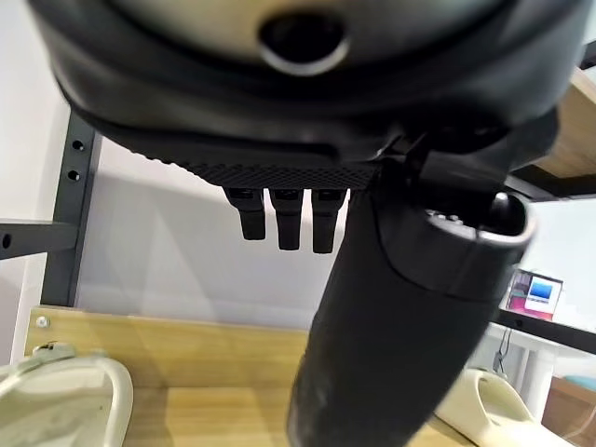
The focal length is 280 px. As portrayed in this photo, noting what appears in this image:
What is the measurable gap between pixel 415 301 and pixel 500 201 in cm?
2.8

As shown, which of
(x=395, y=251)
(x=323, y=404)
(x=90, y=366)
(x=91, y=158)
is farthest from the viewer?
(x=91, y=158)

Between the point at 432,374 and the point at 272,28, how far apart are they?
0.076 meters

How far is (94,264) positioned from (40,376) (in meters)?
0.145

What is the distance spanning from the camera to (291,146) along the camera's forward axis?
0.056m

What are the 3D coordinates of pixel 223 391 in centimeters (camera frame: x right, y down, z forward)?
(-10.9, 19.0, 34.2)

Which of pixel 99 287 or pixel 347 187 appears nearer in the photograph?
pixel 347 187

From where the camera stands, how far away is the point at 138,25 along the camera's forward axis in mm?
38

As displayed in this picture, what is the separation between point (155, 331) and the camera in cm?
32.0

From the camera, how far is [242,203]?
5.41 inches

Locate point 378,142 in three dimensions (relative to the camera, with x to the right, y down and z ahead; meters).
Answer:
(0.013, -0.018, 0.054)

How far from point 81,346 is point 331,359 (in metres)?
0.341

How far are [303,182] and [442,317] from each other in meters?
0.049

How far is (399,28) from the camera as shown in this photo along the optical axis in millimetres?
39

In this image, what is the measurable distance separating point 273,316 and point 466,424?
10.95 inches

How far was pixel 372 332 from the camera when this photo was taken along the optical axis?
67 millimetres

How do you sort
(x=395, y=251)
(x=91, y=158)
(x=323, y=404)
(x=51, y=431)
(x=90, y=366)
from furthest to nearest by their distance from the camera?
(x=91, y=158) → (x=90, y=366) → (x=51, y=431) → (x=323, y=404) → (x=395, y=251)

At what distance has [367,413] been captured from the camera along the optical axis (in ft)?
0.248

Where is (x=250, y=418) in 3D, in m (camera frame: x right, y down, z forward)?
(-0.068, 0.200, 0.306)

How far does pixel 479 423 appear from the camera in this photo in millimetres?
332

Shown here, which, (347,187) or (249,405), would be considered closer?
(347,187)

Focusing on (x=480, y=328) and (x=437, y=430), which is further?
(x=437, y=430)

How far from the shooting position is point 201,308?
37.8 cm
